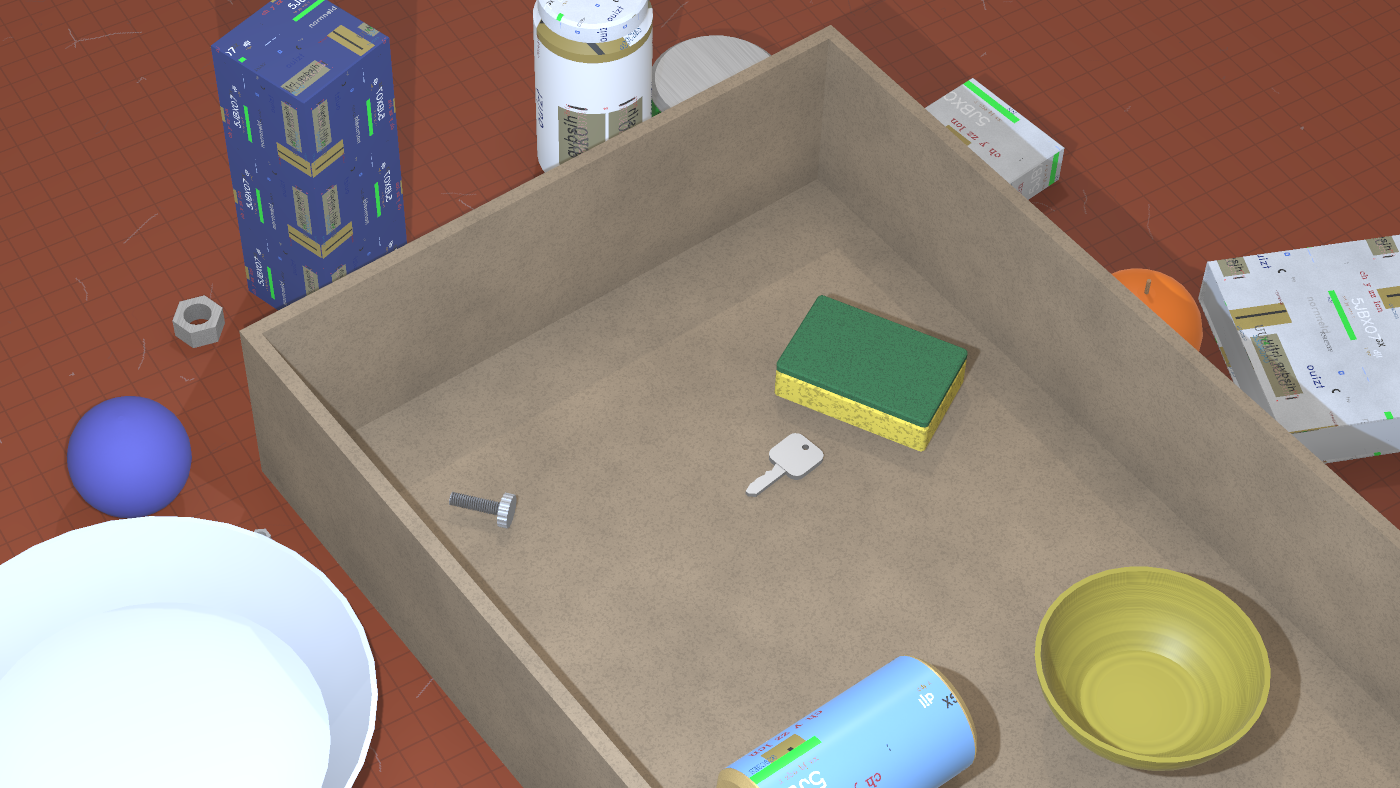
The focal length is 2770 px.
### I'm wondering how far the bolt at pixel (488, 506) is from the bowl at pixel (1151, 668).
Estimated: 0.37m.

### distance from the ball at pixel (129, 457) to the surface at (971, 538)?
My estimate is 0.46m.

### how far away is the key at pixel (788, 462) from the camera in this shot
Close to 1.56m.

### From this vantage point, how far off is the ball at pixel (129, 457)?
Maybe 1.48m.

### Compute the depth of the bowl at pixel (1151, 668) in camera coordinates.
Roughly 1.47m.

